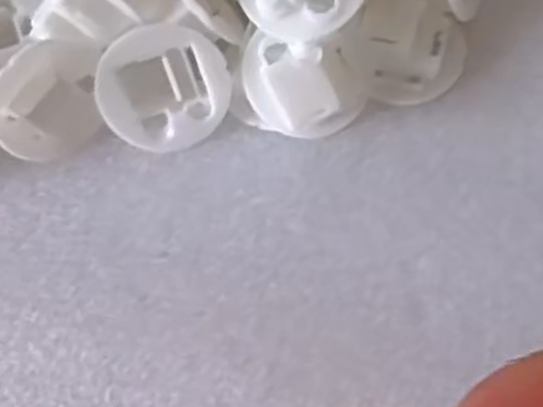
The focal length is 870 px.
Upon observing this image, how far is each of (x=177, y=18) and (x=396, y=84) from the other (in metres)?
0.059

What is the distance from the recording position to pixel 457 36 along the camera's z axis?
9.24 inches

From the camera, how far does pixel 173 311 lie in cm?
20.9

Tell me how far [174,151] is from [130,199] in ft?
0.056

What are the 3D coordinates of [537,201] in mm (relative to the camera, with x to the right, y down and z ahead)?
(66, -1, 217)

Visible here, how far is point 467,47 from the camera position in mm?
234

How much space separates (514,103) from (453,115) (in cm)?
1.6

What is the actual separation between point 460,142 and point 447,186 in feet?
0.042

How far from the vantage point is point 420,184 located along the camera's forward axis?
0.221m

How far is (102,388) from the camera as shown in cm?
20.2

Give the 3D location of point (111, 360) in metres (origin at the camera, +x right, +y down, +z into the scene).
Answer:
(-0.037, 0.036, 0.205)

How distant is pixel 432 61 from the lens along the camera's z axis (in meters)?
0.227

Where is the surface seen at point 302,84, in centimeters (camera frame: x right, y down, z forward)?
(0.7, -2.9, 20.8)

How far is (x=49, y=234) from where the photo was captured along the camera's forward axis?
0.722 ft

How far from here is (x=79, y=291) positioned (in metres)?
0.212

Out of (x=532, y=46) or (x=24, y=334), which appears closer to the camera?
(x=24, y=334)

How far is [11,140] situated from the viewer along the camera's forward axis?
21.7 cm

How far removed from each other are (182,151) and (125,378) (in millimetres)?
60

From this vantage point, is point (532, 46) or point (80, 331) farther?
point (532, 46)
